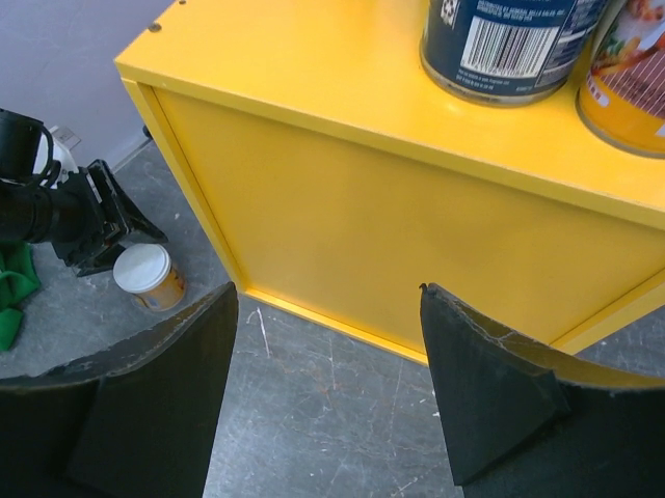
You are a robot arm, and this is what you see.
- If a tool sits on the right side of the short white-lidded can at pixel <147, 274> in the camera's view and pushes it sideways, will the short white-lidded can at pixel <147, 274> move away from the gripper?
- Yes
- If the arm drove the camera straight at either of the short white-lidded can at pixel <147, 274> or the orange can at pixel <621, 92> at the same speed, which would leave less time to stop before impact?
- The orange can
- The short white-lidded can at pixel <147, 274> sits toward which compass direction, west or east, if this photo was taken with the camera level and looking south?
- East
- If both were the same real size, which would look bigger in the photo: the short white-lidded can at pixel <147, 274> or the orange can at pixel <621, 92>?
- The orange can
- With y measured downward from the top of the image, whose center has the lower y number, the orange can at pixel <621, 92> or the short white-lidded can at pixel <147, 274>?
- The orange can
